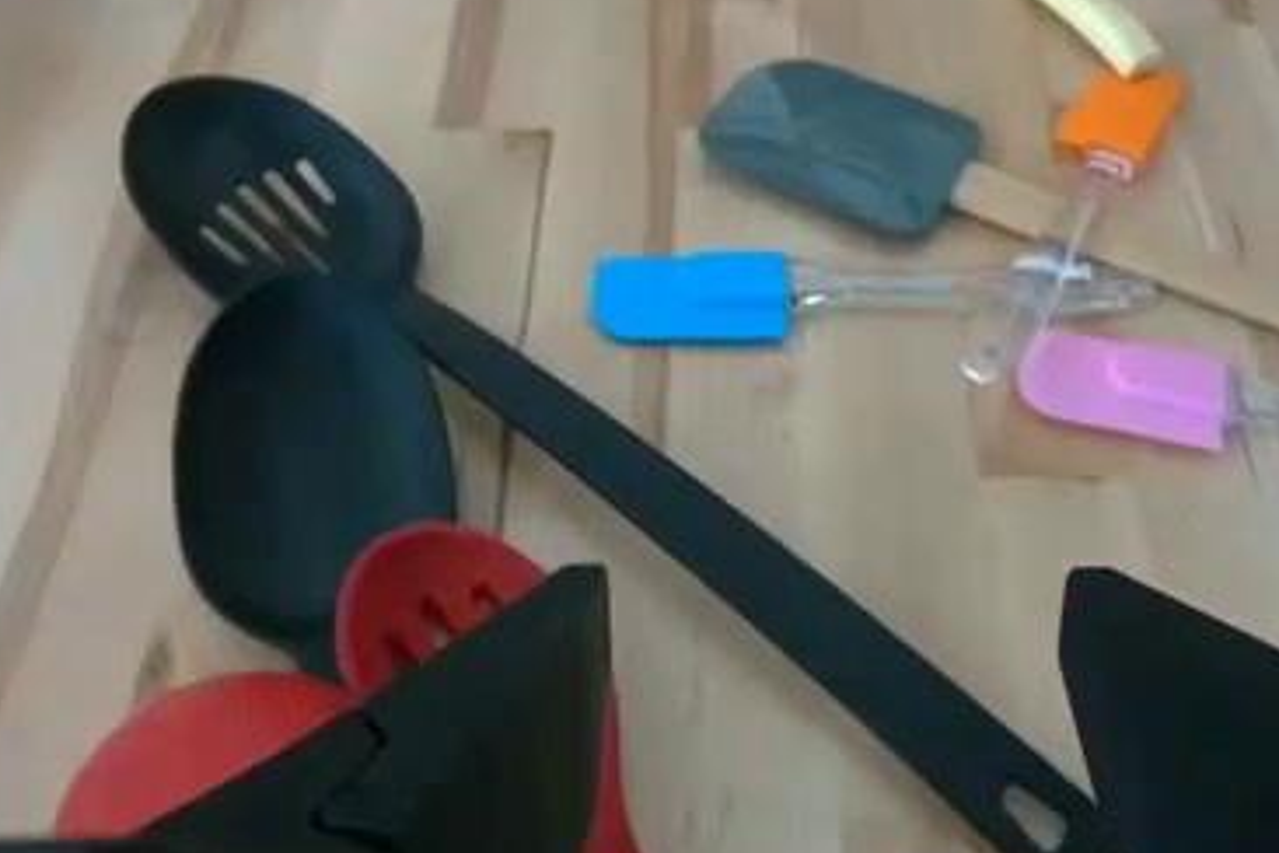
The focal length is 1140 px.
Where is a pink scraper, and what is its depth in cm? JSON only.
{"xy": [1126, 389], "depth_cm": 32.7}
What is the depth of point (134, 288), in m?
0.35
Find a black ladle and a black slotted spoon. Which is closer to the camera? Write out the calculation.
Black ladle: at (309, 459), depth: about 29.5 cm
Black slotted spoon: at (274, 176), depth: about 36.3 cm
Depths: 29.5 < 36.3
Answer: black ladle
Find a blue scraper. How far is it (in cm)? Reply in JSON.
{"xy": [697, 295], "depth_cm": 34.5}
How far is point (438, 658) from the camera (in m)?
0.08
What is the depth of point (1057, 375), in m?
0.33
